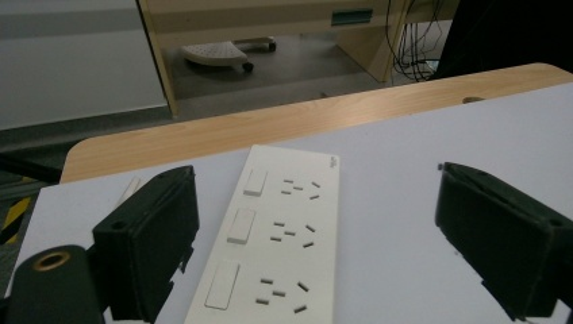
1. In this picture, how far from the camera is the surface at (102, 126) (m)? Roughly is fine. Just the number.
1.36
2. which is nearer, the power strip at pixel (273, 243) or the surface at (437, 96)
power strip at pixel (273, 243)
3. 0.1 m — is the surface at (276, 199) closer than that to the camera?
no
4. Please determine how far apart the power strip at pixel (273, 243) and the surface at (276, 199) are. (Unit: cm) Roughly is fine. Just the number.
4
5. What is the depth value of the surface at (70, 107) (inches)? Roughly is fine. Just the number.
50
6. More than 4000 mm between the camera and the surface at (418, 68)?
no
